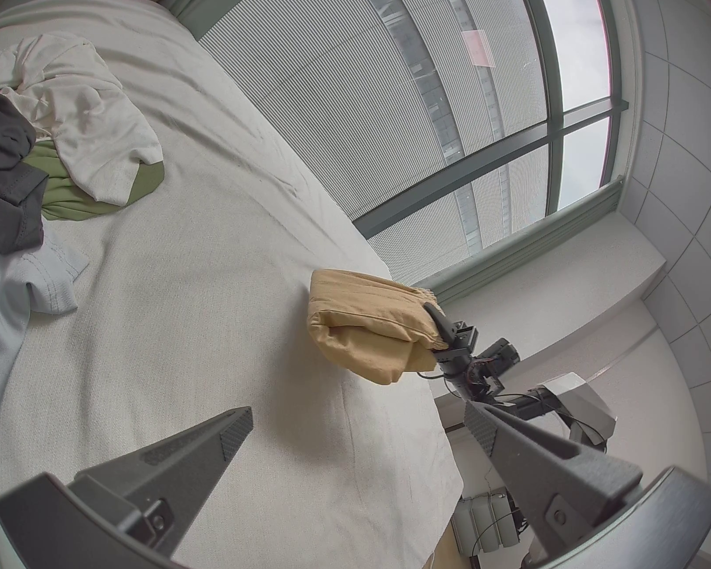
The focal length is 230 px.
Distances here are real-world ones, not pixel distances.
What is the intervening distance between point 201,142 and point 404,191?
1.250 metres

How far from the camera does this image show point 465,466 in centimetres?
181.1

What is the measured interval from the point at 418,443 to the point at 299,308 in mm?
542

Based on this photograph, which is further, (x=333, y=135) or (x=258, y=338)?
(x=333, y=135)

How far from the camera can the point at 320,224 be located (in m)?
0.736

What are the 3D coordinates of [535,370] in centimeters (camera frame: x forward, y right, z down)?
(181.3, 179.0, 83.1)

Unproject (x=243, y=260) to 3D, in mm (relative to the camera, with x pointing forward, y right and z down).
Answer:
(325, -171, -37)

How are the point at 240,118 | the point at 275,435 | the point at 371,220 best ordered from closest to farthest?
the point at 275,435
the point at 240,118
the point at 371,220

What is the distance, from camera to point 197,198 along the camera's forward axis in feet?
0.934

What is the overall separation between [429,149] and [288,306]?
128.9cm

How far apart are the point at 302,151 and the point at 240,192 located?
842 millimetres

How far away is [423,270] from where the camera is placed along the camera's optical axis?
1.798 meters

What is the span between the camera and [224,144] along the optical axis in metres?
0.400

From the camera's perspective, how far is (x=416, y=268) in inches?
69.68

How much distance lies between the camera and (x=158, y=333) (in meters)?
0.169

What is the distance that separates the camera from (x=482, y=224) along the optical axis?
155.9 centimetres

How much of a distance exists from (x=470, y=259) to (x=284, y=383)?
5.939ft

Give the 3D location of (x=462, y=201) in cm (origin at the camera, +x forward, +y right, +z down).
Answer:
(139.7, 71.2, -55.7)

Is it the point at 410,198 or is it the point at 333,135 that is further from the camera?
the point at 410,198

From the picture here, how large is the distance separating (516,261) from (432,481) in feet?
6.221

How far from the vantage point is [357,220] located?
148.9 cm

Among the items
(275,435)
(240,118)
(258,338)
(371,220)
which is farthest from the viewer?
(371,220)
